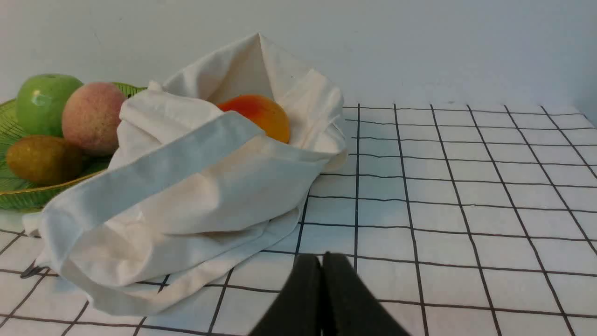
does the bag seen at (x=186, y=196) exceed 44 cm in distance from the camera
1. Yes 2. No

2

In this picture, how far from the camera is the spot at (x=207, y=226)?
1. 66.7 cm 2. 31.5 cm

2

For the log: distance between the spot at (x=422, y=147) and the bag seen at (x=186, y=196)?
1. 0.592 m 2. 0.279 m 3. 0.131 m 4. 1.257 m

2

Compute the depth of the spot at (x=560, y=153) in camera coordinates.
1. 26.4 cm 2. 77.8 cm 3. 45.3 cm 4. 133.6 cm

3

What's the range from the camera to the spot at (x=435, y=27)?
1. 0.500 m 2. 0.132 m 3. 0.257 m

1

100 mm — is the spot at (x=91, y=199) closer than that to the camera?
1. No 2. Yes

1

